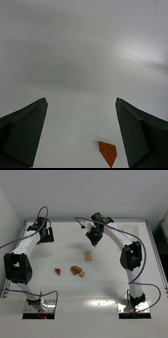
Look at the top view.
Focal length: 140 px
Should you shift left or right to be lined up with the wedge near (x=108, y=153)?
right
